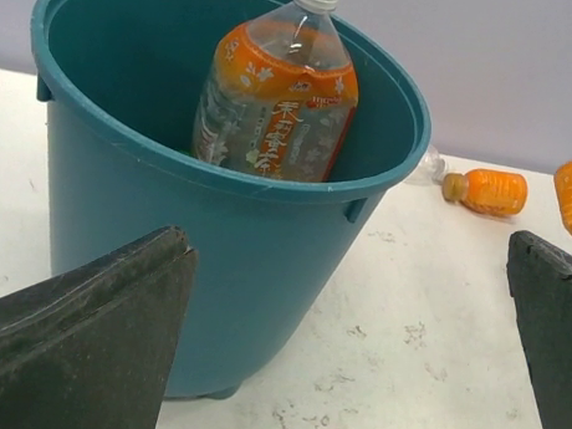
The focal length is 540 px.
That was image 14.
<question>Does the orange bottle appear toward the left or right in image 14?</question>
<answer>right</answer>
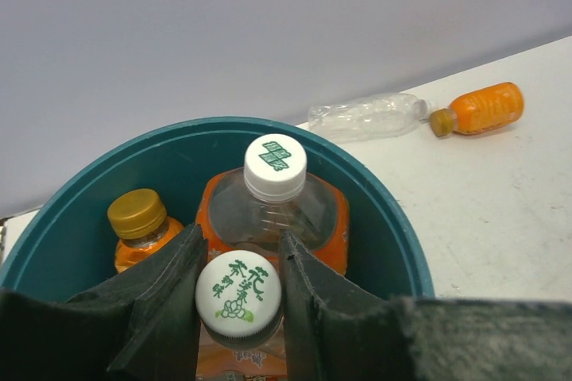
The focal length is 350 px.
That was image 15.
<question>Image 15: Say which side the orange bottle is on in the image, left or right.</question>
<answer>right</answer>
